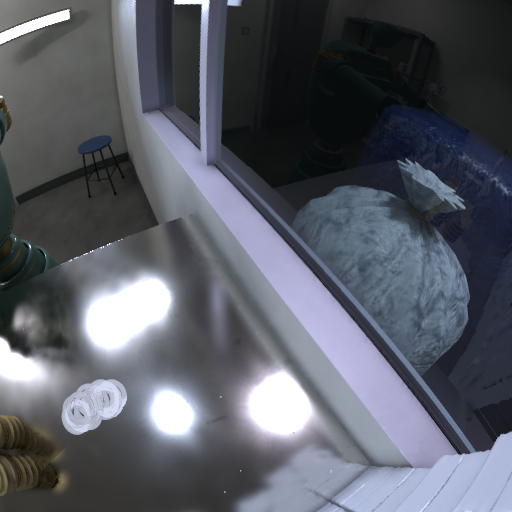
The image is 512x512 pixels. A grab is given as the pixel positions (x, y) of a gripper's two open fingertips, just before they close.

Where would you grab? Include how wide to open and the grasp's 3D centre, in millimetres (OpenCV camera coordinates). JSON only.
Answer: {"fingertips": [[92, 380], [112, 422]], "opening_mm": 87, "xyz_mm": [-270, 253, 336]}

